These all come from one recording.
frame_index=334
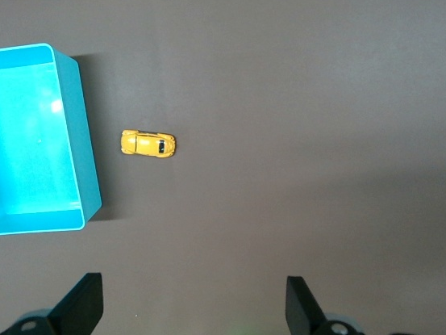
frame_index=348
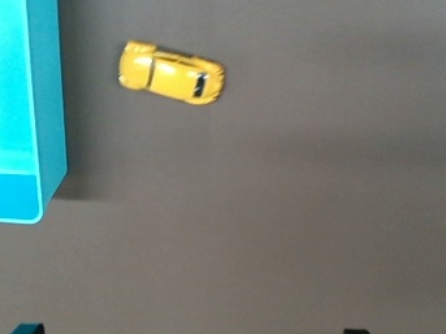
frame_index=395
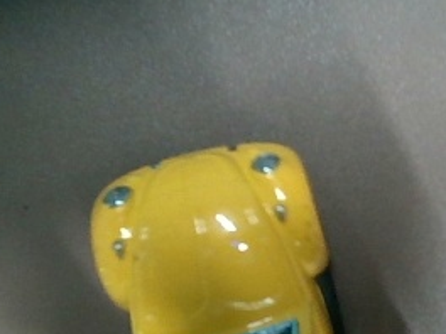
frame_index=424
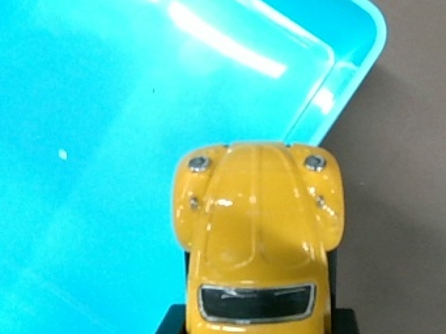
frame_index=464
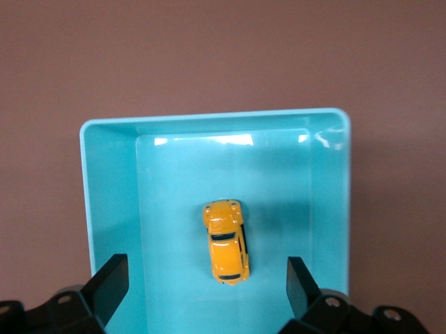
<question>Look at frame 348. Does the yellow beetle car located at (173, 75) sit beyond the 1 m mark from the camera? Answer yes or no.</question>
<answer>no</answer>
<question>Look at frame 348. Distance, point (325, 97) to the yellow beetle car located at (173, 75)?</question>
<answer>Somewhere around 0.162 m.</answer>
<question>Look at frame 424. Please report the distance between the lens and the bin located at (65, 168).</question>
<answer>Close to 0.330 m.</answer>
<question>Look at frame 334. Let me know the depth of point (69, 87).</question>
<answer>It's about 0.536 m away.</answer>
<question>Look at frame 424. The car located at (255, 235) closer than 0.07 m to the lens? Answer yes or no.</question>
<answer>no</answer>
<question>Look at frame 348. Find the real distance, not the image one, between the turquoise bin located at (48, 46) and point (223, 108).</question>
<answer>roughly 0.186 m</answer>
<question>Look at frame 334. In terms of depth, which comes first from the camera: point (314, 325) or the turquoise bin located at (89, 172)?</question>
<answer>That's point (314, 325).</answer>
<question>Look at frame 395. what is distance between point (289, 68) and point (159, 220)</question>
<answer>0.044 m or so.</answer>
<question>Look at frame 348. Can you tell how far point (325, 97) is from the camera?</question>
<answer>Maybe 0.533 m.</answer>
